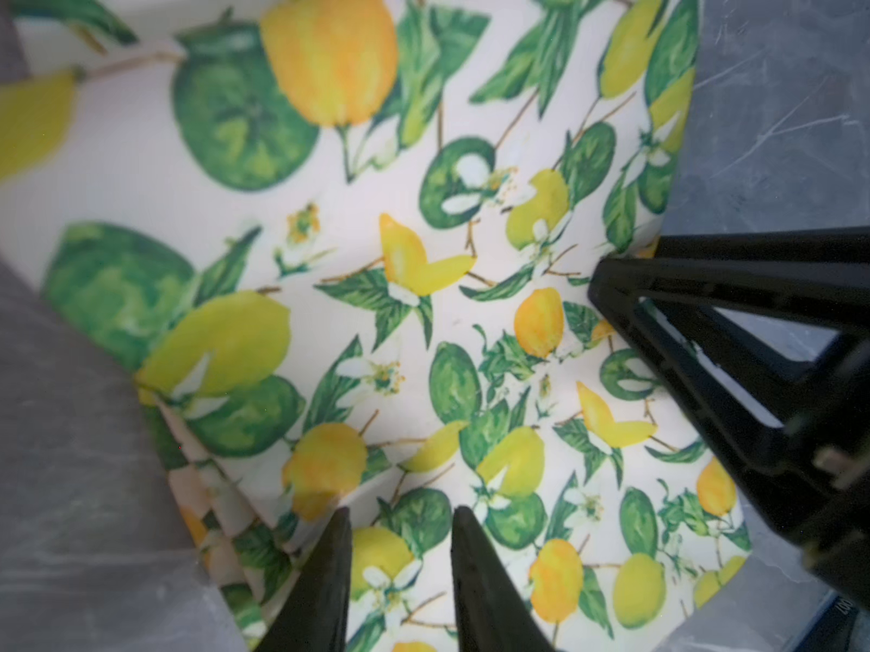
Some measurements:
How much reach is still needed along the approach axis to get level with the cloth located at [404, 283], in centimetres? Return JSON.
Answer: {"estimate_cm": 1.9}
